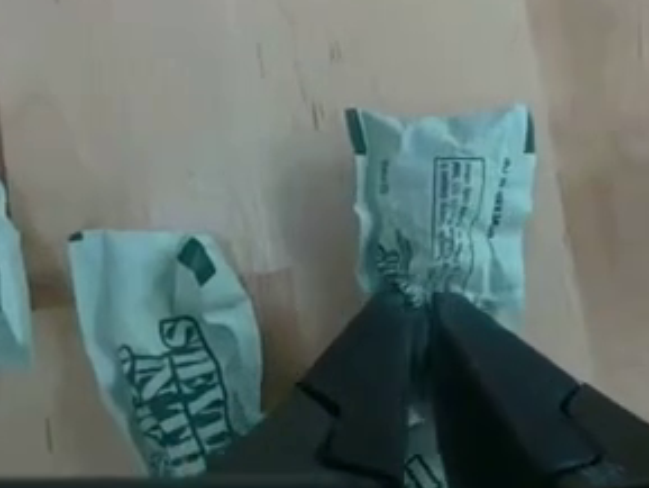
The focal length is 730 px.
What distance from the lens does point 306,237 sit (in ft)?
0.37

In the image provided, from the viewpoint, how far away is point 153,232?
11.3 centimetres

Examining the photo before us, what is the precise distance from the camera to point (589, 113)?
114 mm

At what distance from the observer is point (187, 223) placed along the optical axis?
0.371 ft

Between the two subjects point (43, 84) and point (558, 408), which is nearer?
point (558, 408)

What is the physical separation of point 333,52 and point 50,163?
47 millimetres

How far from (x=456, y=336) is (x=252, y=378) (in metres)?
0.03

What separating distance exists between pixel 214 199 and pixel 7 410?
43mm

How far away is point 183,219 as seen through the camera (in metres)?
0.11

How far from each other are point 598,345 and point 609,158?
29 mm

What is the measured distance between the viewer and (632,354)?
0.11m

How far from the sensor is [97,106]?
11.4 centimetres

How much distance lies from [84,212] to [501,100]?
0.07 m

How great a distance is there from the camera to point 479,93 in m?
0.11

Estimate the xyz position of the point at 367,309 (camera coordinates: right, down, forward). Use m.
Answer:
(0.006, 0.009, 0.100)

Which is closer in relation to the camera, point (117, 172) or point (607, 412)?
point (607, 412)

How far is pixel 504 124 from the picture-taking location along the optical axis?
10.8cm

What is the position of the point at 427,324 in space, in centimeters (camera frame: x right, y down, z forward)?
(1.4, 1.1, 10.2)

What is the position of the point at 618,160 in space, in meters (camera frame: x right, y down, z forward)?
(0.047, -0.013, 0.114)

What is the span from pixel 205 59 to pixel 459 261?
50mm

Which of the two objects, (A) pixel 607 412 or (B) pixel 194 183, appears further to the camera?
(B) pixel 194 183
